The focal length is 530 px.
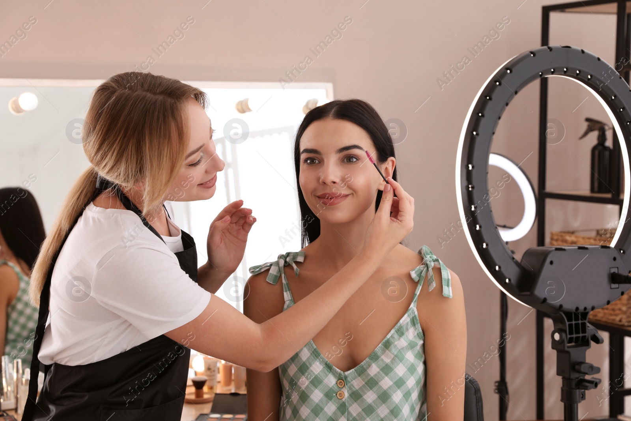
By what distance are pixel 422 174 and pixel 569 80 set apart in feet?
2.86

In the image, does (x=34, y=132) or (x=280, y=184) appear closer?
(x=34, y=132)

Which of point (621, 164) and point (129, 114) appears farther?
point (621, 164)

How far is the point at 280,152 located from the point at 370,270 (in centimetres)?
116

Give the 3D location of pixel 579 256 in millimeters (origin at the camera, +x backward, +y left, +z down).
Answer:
(-755, -377, 65)

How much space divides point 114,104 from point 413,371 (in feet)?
2.73

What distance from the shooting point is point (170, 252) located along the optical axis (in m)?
0.98

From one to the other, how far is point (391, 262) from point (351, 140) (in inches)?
12.8

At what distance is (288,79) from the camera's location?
2.02 m

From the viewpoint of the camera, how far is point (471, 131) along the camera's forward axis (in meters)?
0.68

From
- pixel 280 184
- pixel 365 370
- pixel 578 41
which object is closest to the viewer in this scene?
pixel 365 370

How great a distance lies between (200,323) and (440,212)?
1553 mm

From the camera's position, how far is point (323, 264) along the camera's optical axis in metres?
1.33

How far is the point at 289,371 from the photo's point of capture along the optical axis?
122 cm

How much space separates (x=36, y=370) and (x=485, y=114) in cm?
96

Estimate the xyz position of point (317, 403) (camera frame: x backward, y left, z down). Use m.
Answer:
(-1.17, 0.00, 0.43)

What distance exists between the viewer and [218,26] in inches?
75.5

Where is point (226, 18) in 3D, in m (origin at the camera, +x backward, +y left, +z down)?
(-1.92, 0.32, -0.70)

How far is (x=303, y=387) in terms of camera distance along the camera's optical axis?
1195mm

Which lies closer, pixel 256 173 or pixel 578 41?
pixel 256 173

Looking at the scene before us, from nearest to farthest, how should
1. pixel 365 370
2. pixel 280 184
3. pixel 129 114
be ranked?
pixel 129 114 → pixel 365 370 → pixel 280 184

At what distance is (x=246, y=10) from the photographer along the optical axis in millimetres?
1944

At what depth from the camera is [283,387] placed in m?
1.25
